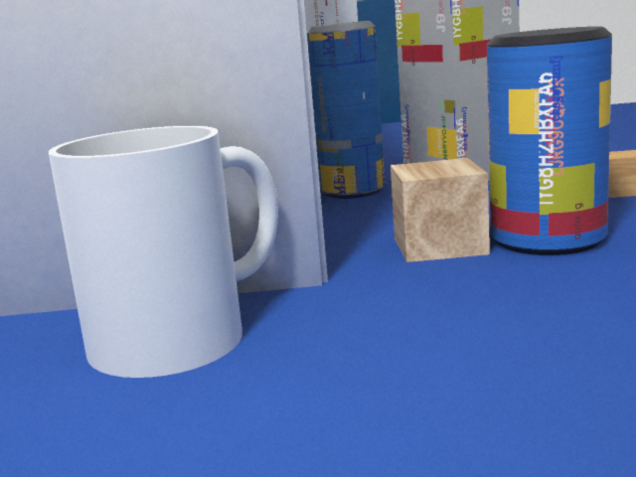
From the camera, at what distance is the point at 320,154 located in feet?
2.00

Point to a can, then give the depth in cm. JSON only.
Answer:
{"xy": [347, 108], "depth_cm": 58.5}

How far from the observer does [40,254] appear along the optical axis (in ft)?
1.34

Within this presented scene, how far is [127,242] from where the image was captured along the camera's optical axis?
313 millimetres

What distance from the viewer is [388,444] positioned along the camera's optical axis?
0.873 feet

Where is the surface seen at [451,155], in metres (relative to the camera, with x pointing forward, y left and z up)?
(0.605, -0.105, 0.065)

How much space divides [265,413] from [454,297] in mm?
138

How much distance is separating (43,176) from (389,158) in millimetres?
417

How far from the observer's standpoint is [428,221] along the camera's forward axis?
44.3 centimetres

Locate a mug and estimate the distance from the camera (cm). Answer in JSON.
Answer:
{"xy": [157, 245], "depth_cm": 31.5}

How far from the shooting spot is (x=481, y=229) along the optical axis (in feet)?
1.46

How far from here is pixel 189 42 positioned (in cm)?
38.3

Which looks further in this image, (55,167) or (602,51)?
(602,51)

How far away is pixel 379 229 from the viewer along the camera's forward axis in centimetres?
52.1

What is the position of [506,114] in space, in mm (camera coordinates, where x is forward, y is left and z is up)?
(428, -104, 68)

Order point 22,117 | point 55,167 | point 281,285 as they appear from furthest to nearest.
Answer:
1. point 281,285
2. point 22,117
3. point 55,167

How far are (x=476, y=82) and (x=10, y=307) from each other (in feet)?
1.24

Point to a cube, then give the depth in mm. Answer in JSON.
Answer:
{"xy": [440, 210], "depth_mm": 442}

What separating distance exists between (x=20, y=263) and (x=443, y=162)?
10.11 inches
